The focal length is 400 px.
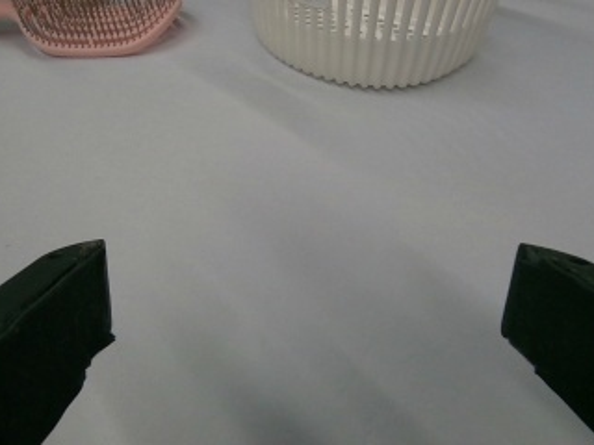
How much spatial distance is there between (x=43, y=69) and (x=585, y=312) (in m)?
0.318

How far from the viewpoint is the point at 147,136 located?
0.214 metres

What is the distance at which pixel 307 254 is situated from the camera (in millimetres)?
166

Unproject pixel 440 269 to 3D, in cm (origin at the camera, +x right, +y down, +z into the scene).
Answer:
(5.5, 1.8, 16.1)

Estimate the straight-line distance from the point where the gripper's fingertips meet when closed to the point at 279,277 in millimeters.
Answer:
50

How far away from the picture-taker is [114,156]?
0.674 ft

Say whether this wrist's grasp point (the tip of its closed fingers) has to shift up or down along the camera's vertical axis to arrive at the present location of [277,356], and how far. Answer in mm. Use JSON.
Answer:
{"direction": "down", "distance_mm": 40}

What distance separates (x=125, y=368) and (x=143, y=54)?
0.217 m

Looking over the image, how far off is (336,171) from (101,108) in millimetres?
147

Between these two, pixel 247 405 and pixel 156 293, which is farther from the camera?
pixel 156 293

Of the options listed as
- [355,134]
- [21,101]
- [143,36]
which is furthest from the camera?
[143,36]

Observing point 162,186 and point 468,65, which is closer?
point 162,186

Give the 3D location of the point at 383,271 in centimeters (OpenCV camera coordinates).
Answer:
(3.3, 1.9, 16.0)

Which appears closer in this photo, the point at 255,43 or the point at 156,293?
the point at 156,293

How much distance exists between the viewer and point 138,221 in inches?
7.01

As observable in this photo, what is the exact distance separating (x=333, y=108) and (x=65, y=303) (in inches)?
7.22

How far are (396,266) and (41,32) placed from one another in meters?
0.290

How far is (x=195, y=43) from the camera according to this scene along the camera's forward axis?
0.274 metres

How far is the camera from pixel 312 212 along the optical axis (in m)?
0.179

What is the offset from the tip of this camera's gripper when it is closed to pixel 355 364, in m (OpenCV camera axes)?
(0.020, 0.041, 0.025)

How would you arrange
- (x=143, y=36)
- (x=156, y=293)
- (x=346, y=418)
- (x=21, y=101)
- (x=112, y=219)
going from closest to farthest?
(x=346, y=418), (x=156, y=293), (x=112, y=219), (x=21, y=101), (x=143, y=36)

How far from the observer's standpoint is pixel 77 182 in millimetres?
195

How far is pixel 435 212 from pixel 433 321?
0.170 ft

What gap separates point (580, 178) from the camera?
18.9 cm

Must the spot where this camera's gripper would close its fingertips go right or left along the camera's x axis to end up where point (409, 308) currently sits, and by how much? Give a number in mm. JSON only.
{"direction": "right", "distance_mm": 41}

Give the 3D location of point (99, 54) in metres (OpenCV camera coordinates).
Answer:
(-0.137, -0.117, 0.268)

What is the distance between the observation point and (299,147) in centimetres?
20.6
